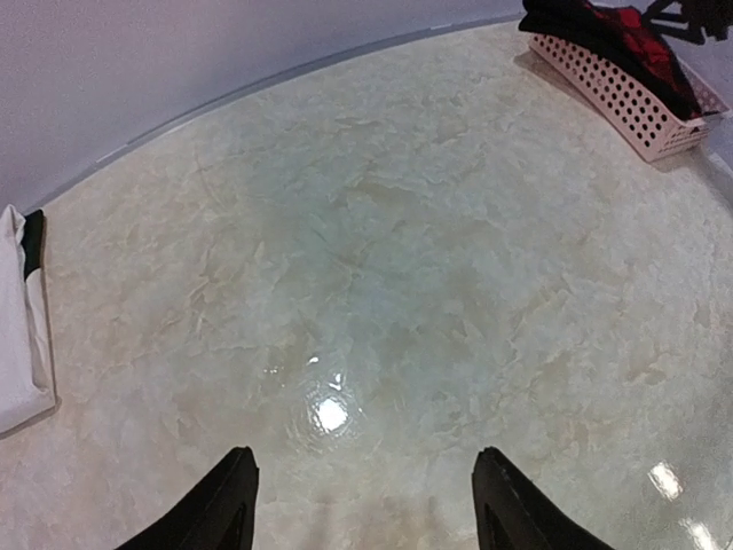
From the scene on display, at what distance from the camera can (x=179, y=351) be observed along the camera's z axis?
277 millimetres

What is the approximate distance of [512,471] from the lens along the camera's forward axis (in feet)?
0.26

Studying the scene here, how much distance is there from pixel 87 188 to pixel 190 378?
263 mm

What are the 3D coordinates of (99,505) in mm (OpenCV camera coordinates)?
(-203, 181, 213)

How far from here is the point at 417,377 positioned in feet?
0.90

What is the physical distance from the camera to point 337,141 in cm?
38.4

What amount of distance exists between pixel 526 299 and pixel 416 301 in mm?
94

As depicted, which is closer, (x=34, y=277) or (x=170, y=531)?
(x=170, y=531)

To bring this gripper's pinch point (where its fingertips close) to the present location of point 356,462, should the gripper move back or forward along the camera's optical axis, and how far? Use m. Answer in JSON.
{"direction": "forward", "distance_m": 0.152}

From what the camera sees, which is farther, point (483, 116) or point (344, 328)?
point (483, 116)

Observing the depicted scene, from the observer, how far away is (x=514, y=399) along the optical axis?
266 millimetres

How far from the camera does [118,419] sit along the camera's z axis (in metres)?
0.25

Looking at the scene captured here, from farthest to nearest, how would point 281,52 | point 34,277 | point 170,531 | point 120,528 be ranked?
1. point 281,52
2. point 34,277
3. point 120,528
4. point 170,531

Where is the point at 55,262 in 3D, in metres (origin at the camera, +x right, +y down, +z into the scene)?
(-0.312, -0.006, 0.310)

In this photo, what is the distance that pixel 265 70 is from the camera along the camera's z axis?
44.5 centimetres

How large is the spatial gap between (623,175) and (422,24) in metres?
0.38

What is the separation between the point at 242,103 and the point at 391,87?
178mm

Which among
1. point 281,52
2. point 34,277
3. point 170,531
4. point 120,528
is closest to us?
point 170,531

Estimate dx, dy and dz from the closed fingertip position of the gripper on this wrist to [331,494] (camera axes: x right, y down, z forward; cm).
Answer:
(-2.2, 9.9, 14.1)

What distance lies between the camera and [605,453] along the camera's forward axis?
0.24 meters

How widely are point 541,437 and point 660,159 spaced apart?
16.12 inches

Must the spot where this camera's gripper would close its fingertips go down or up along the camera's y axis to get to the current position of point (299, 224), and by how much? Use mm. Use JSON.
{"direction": "up", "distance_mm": 92}

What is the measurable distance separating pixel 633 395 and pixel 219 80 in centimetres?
55.0

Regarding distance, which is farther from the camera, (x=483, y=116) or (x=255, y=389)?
(x=483, y=116)

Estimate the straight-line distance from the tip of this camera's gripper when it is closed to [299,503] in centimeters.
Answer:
17.8

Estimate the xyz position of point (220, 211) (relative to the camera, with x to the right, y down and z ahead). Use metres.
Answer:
(-0.132, -0.053, 0.340)

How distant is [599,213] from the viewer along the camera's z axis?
1.158ft
